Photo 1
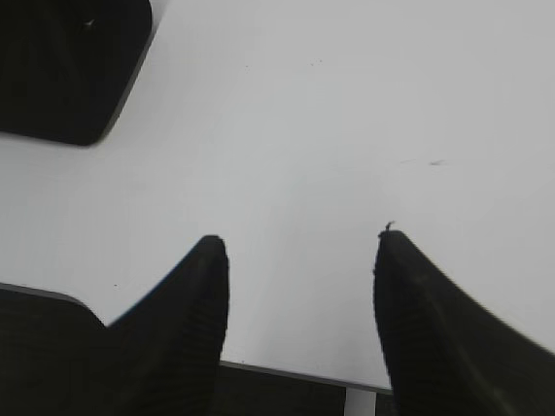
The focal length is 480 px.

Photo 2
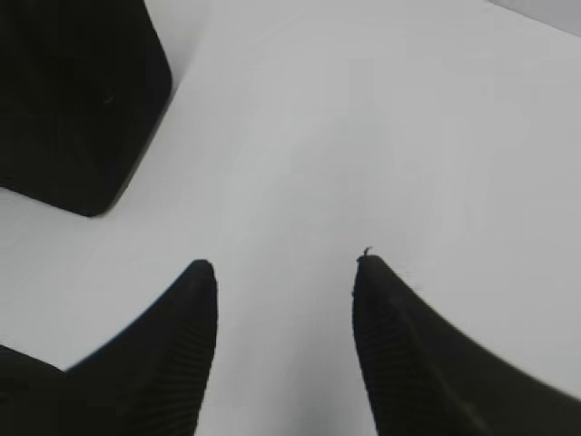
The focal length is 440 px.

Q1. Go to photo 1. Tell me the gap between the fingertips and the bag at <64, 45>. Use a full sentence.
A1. From the end effector fingertips to the bag at <64, 45> it is 268 mm.

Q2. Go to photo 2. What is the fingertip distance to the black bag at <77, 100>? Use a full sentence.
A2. The gap between the jaw tips and the black bag at <77, 100> is about 239 mm.

